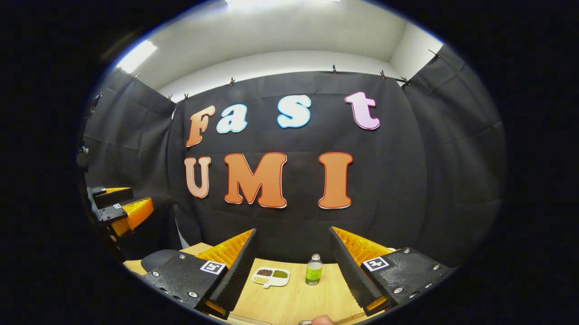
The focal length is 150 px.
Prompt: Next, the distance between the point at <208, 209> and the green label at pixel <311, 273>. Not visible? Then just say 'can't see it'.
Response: approx. 69.5 cm

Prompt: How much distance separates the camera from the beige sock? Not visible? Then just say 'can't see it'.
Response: can't see it

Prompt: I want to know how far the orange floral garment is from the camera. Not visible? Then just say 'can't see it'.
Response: can't see it

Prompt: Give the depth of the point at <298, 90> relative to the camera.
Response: approx. 71.5 cm

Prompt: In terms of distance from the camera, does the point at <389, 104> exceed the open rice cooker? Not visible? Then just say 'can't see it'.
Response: can't see it

